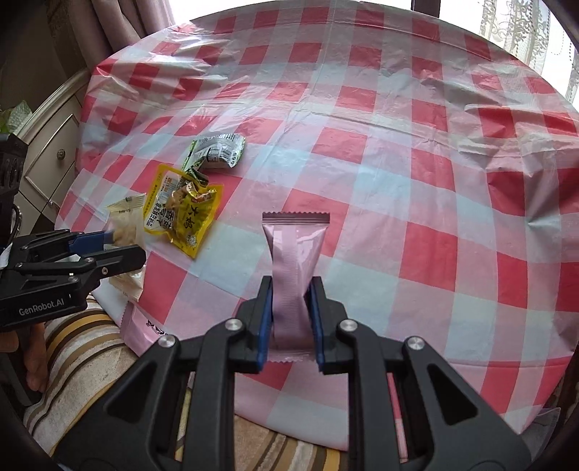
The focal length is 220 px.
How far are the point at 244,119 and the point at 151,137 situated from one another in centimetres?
17.4

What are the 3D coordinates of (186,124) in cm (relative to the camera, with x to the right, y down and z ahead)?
(-17.2, -16.4, 30.6)

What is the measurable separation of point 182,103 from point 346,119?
320mm

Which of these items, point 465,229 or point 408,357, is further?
point 465,229

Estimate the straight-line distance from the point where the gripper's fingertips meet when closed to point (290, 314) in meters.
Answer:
0.03

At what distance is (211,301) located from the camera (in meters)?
0.16

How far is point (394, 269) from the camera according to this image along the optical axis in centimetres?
16.3

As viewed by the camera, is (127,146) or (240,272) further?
(127,146)

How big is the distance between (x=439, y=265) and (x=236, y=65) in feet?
1.59

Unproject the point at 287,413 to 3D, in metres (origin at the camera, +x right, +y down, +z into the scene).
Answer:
(-0.004, 0.131, 0.115)

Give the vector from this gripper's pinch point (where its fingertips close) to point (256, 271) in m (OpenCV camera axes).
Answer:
(-0.030, 0.000, 0.045)

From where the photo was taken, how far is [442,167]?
0.21 m

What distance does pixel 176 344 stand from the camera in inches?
2.61

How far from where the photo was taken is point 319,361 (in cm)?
7.0

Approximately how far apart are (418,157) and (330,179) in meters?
0.11

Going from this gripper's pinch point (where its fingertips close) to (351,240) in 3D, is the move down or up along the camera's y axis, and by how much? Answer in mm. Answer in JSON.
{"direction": "up", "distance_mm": 25}

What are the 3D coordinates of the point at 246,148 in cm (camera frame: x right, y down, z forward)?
(-5.5, -9.2, 25.2)

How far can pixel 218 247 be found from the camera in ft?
0.62

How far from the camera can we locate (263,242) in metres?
0.19

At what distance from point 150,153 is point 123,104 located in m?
0.19

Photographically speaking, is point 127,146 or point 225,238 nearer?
point 225,238

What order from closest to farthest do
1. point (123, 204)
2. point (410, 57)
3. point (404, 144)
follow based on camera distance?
point (123, 204) → point (404, 144) → point (410, 57)

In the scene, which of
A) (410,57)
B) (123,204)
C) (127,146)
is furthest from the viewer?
(127,146)

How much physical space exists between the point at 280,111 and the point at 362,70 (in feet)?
0.54

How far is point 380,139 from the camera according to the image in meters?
0.24

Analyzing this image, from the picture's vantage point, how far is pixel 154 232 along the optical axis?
19.3 cm

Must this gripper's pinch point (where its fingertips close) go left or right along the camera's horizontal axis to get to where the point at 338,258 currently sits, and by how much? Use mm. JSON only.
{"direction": "right", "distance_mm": 35}
